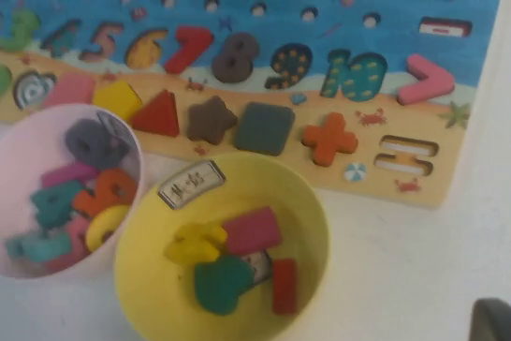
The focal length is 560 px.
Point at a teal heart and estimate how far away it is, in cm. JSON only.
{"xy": [221, 280], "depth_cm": 33.4}
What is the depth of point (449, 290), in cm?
31.7
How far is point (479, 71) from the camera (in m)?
0.356
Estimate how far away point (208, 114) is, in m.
0.385
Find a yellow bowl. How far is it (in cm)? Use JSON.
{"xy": [154, 288], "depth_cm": 34.0}
